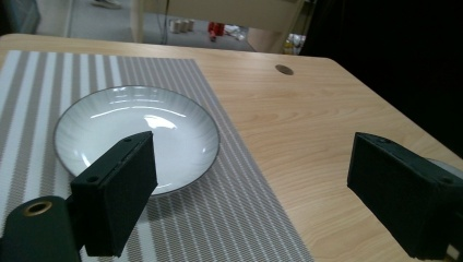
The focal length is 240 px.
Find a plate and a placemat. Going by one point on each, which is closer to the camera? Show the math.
Plate: pixel (122, 111), depth ≈ 32.3 cm
Placemat: pixel (218, 221), depth ≈ 25.3 cm
Comparison: 25.3 < 32.3
Closer: placemat
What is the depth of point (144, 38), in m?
1.913
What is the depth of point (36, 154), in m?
0.251
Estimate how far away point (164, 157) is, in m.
0.293
